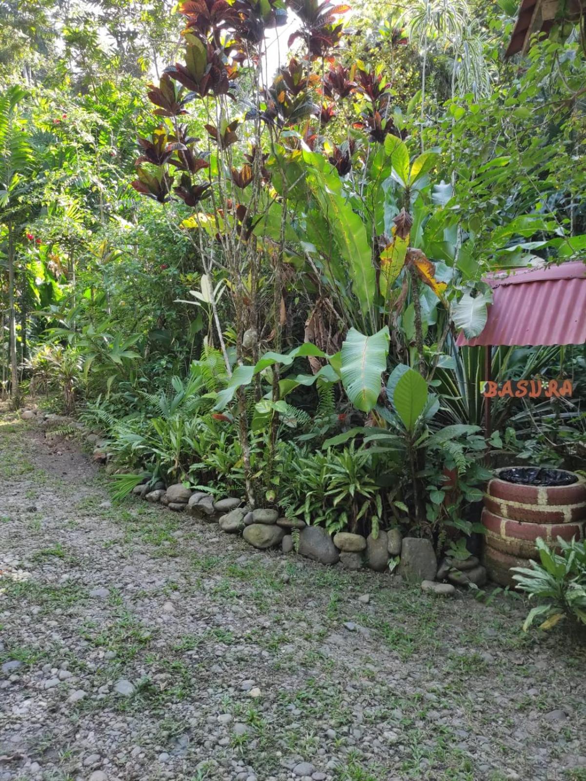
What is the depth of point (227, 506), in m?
3.64
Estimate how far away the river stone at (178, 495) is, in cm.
389.6
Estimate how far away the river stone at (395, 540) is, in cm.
309.4
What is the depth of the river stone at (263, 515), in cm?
338.3
